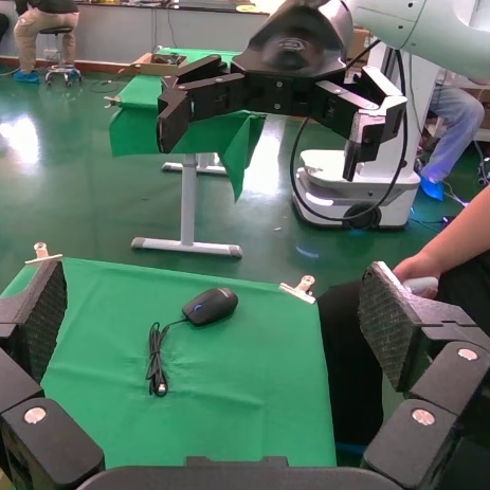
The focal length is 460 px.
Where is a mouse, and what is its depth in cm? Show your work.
Location: (211, 307)
Opposite edges: (186, 319), (235, 294)
Apparent span = √((235 - 186)² + (319 - 294)²) = 55 px
Physical span ≈ 10.3 cm
Depth = focal length · physical span / apparent span = 460 · 10.3 / 55 = 86.1 cm
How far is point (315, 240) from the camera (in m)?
2.524
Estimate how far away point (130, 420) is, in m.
0.653
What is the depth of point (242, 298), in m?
0.888
